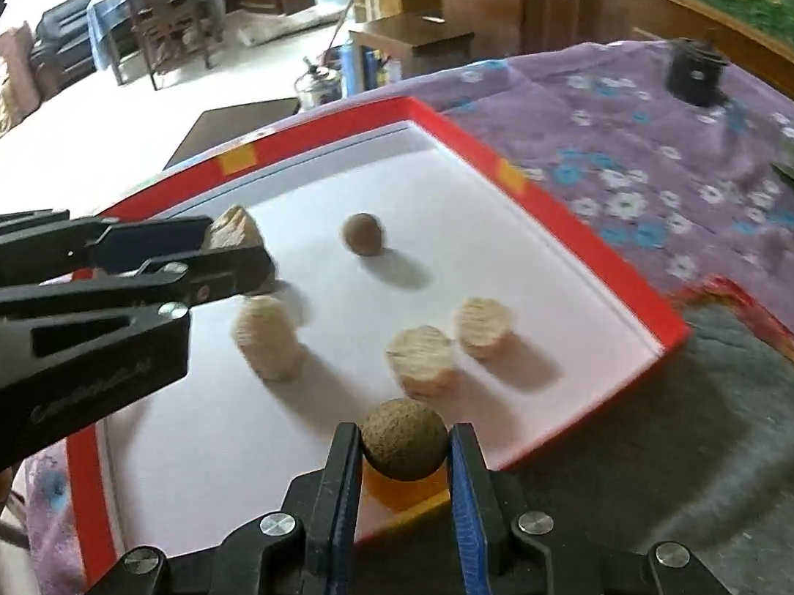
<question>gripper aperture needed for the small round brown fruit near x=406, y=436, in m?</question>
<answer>I'd say 0.021 m.</answer>
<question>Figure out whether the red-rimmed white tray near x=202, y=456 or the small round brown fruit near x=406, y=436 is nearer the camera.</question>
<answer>Looks like the small round brown fruit.</answer>
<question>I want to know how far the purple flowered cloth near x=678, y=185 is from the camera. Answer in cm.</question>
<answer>27.5 cm or so.</answer>
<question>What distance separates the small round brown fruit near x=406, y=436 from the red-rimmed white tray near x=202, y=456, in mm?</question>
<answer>It comes to 111 mm.</answer>
